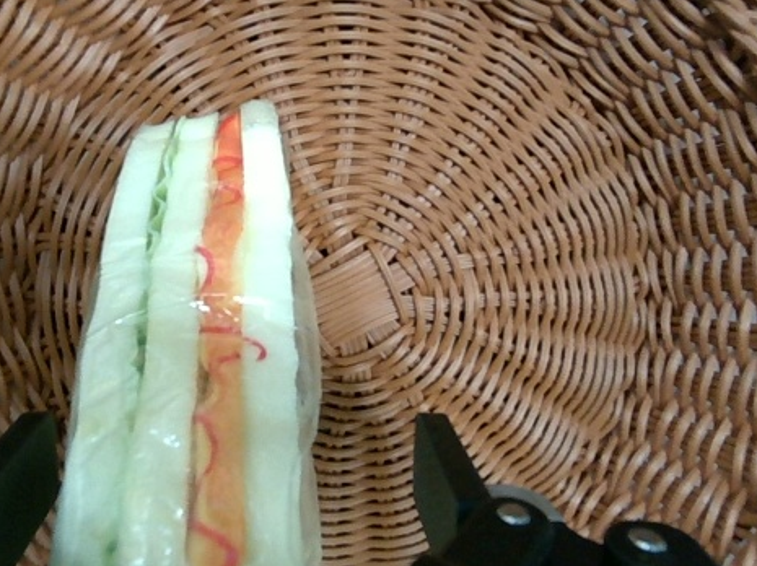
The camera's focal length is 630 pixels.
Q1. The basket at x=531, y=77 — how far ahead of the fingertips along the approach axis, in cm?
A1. 6.8

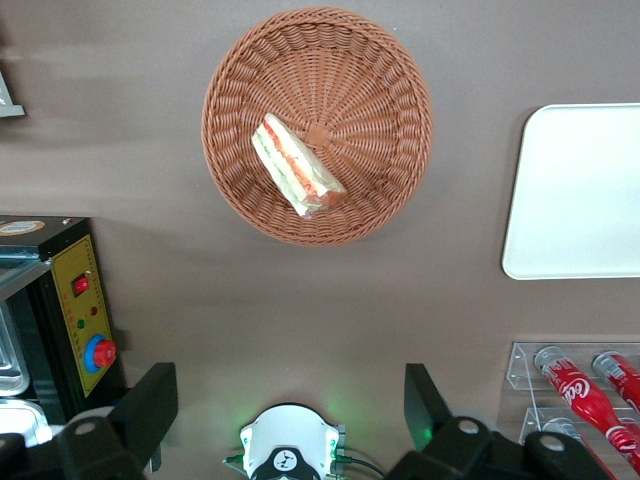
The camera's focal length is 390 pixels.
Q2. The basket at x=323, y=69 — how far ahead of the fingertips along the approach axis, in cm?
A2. 37.8

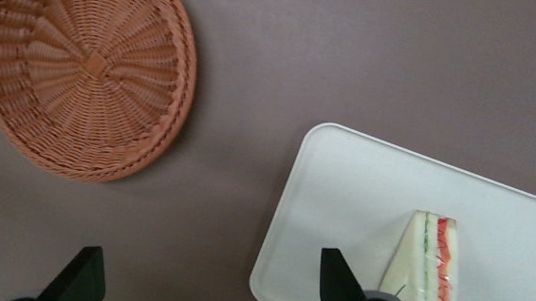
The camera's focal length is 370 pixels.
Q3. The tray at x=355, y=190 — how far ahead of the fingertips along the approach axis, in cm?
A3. 29.7

